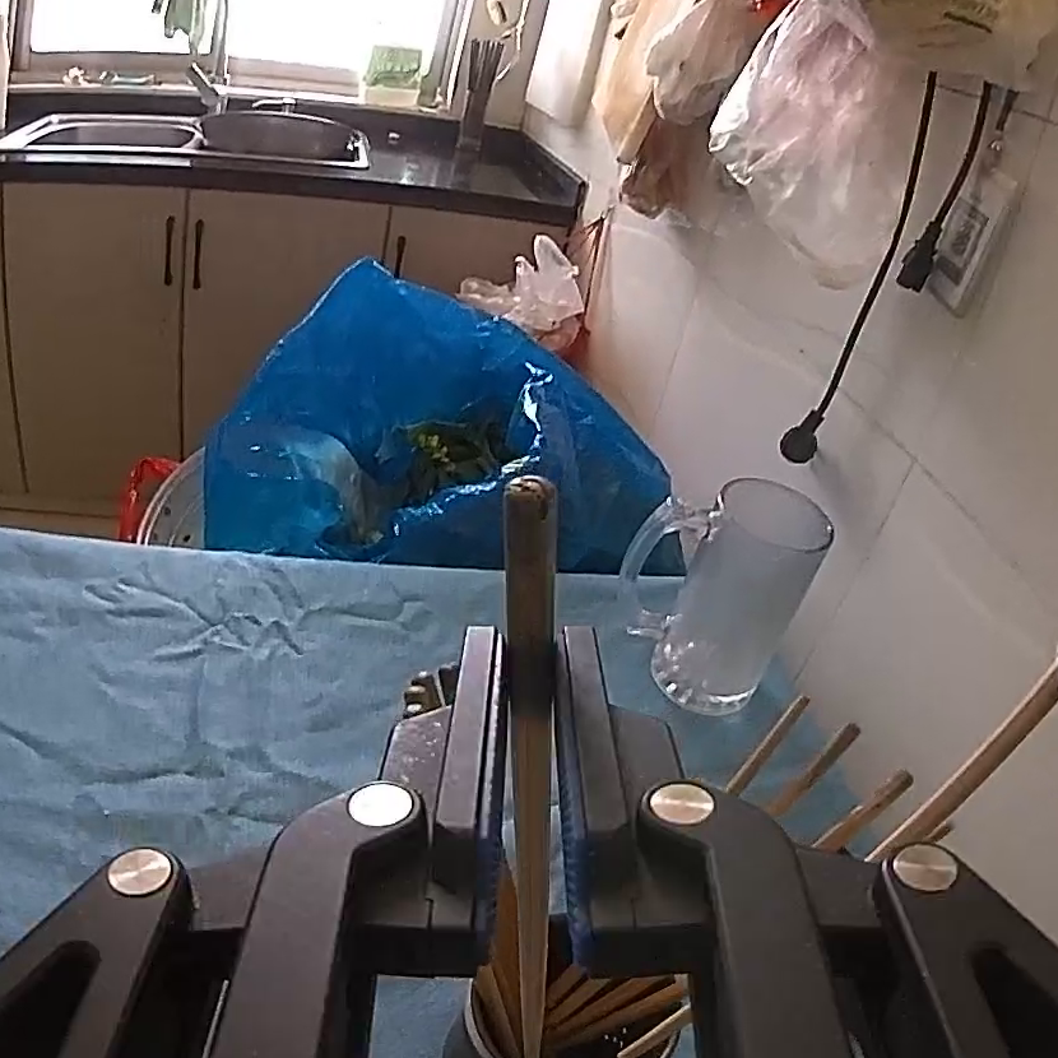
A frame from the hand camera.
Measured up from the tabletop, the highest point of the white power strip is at 15.1 inches.
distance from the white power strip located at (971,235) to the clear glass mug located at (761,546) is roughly 12.3 inches
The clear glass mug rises 5.7 inches from the tabletop.
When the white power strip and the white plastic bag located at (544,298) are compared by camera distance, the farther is the white plastic bag.
